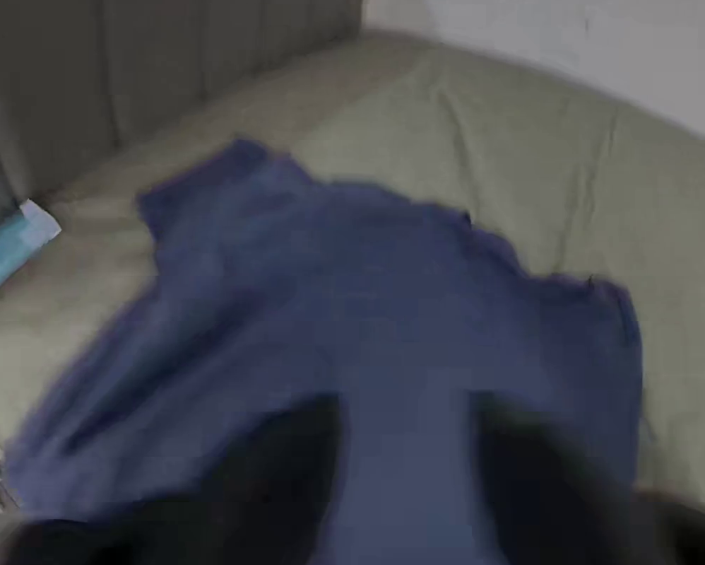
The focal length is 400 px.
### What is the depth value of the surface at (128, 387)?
Approximately 22.9 centimeters.

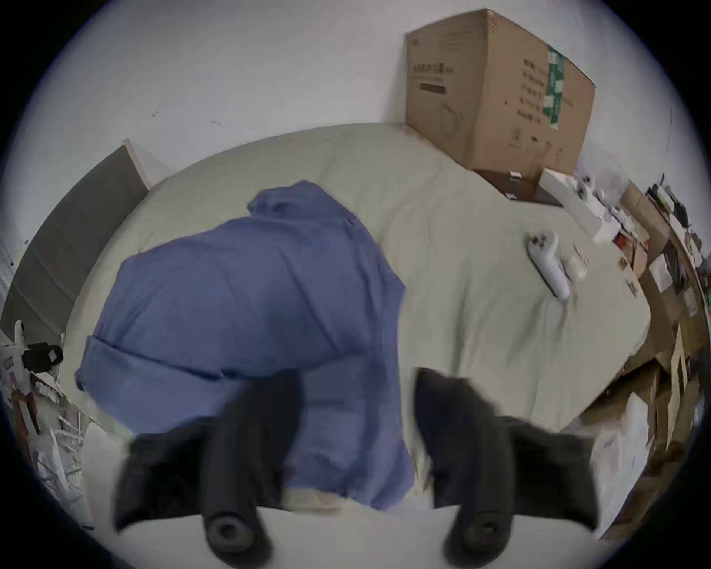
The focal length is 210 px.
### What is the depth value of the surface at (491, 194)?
Approximately 39.5 centimeters.

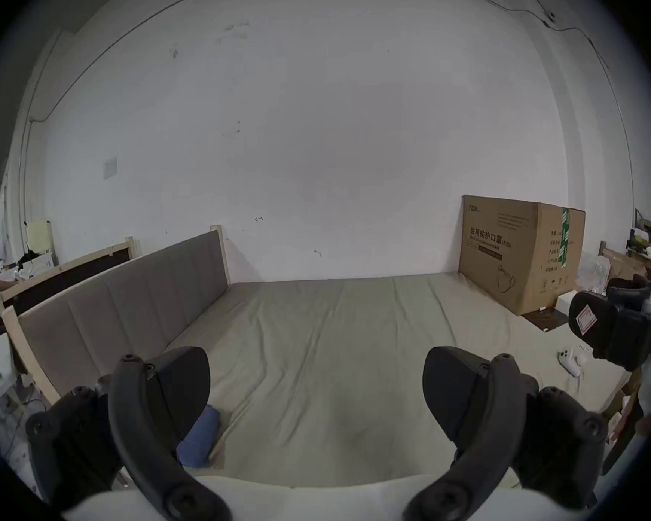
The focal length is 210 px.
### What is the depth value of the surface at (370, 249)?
Approximately 121.8 centimeters.

